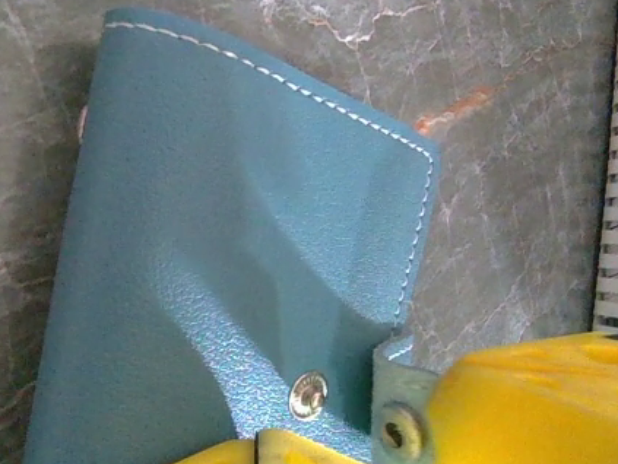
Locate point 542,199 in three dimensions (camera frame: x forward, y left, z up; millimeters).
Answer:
(209, -81, 11)

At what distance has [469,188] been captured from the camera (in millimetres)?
173

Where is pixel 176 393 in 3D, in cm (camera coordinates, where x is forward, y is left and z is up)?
(8.1, 1.9, -2.3)

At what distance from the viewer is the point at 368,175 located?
10.6cm

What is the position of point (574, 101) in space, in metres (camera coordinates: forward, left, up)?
(0.226, -0.099, 0.049)

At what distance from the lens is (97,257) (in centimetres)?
7.3

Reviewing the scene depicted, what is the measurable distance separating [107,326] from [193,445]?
2.4 cm

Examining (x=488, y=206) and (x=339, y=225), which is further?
(x=488, y=206)

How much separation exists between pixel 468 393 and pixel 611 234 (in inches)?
7.25

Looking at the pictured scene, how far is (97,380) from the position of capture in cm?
7.4

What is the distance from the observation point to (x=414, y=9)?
15.0 cm

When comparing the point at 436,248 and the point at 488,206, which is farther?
the point at 488,206

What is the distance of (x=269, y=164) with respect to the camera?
0.291 feet

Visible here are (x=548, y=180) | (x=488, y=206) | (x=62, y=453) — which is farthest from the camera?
(x=548, y=180)

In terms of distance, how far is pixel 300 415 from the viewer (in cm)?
9.9

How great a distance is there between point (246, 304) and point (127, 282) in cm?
2.0

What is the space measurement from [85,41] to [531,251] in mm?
165

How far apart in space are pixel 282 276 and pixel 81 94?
0.043 m

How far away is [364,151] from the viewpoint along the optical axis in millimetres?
104

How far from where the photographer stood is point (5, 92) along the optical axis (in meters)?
0.079

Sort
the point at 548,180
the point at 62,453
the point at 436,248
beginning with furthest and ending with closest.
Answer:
the point at 548,180 → the point at 436,248 → the point at 62,453

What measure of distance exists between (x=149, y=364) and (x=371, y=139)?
2.18 inches

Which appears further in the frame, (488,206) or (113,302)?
(488,206)
